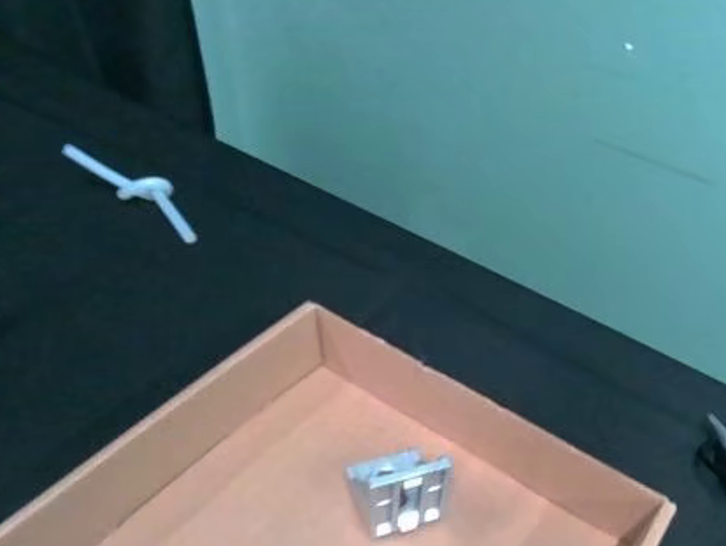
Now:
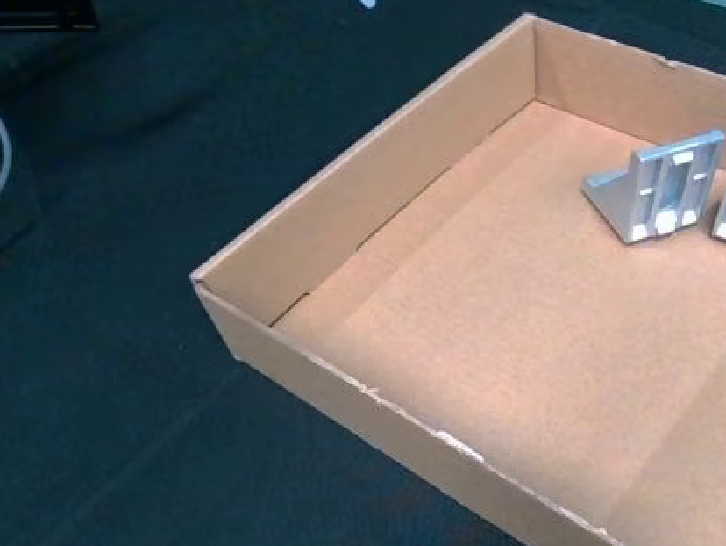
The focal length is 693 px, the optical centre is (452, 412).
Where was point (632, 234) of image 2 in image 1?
[376, 530]
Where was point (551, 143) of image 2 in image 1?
[327, 415]
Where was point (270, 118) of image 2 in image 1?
[66, 361]
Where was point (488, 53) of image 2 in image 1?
[265, 343]
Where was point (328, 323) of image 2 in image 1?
out of view
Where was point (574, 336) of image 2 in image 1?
out of view
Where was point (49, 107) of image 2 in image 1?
out of view
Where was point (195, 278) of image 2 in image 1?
out of view
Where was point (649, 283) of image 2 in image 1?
out of view
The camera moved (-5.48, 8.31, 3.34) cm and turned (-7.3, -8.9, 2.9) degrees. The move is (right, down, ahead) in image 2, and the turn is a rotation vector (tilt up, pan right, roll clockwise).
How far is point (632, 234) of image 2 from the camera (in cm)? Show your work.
Same point in image 1: (376, 530)
Lens distortion: small
With the camera's turn undone = (376, 530) rotated by (7.3, 8.9, -2.9) degrees = (488, 441)
Disparity in y = 441 - 234 = 207 px
Pixels from centre = 441 - 412 = 29 px
Depth = (focal length * move down - pixels from centre * move ahead) / disparity = (693 * 8.31 - 29 * 3.34) / 207 = (5758.83 - 96.86) / 207 = 5661.97 / 207 = 27.4 cm
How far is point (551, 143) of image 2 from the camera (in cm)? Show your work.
Same point in image 1: (327, 415)
Lens distortion: small
With the camera's turn undone = (327, 415) rotated by (7.3, 8.9, -2.9) degrees = (434, 330)
Disparity in y = 330 - 143 = 187 px
Pixels from centre = 330 - 412 = -82 px
Depth = (focal length * move down - pixels from centre * move ahead) / disparity = (693 * 8.31 - (-82) * 3.34) / 187 = (5758.83 - (-273.88)) / 187 = 6032.71 / 187 = 32.3 cm
